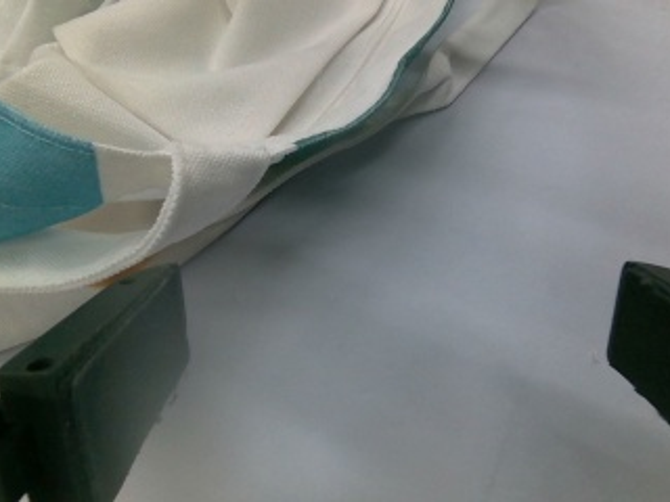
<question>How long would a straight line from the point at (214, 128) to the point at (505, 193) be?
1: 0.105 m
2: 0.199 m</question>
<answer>1</answer>
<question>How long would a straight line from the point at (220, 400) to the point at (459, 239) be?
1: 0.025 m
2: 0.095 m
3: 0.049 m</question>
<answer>2</answer>
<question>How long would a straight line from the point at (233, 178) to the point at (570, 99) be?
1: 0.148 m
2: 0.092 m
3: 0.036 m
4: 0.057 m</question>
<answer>1</answer>
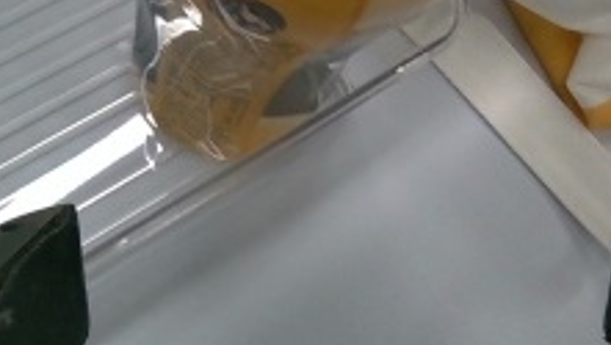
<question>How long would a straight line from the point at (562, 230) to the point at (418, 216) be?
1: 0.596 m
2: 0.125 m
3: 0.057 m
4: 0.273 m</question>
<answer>3</answer>
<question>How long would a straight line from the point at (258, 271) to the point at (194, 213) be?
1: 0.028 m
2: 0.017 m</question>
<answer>1</answer>
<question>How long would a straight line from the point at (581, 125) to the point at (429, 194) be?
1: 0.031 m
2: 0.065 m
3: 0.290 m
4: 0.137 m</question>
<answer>2</answer>
